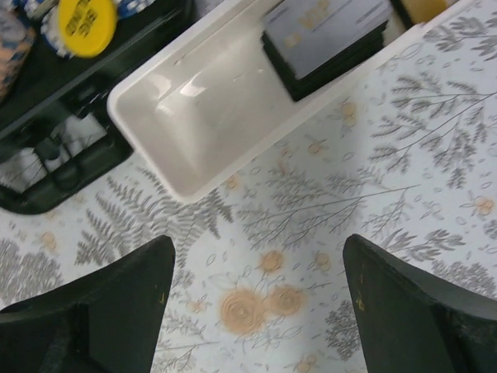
- How far is the white tray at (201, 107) from the end effector fingertips? Tell me briefly.
- My estimate: 18.5 cm.
- Which way is the pale VIP card from the fingertips, left or right, and how far? Reply in plain English.
- Roughly 4.5 cm to the right for the pale VIP card.
- how much further forward from fingertips to the pale VIP card
Tell me briefly.
- About 19.9 cm.
